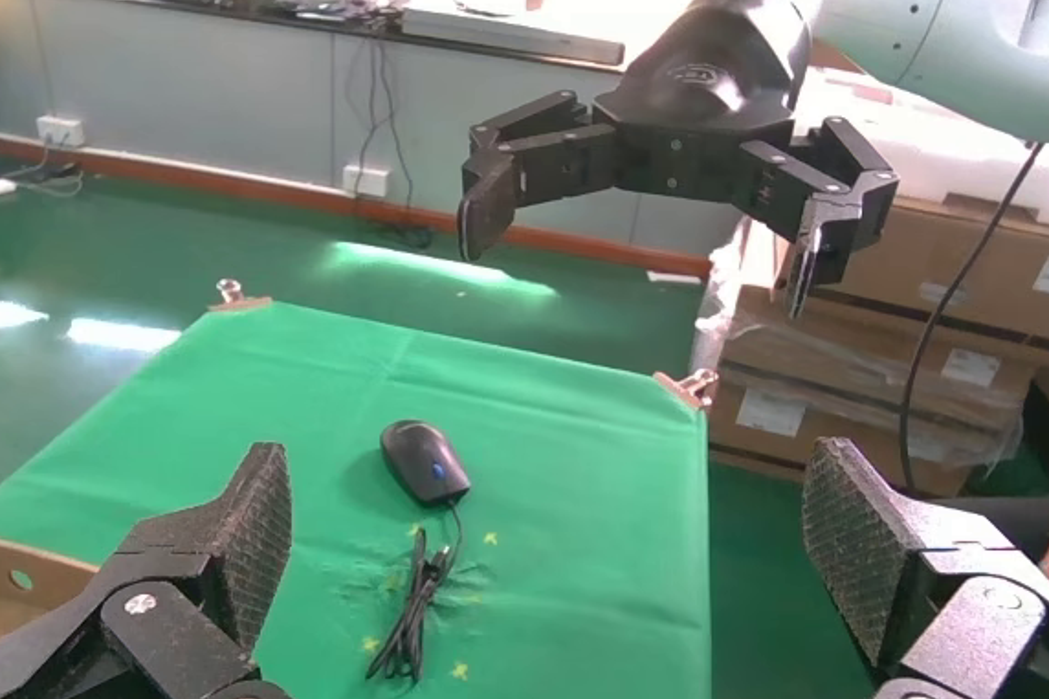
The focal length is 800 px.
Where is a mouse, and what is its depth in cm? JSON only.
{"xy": [424, 463], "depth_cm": 70.2}
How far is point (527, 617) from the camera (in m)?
0.595
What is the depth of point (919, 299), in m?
1.529
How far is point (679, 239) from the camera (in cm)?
279.5
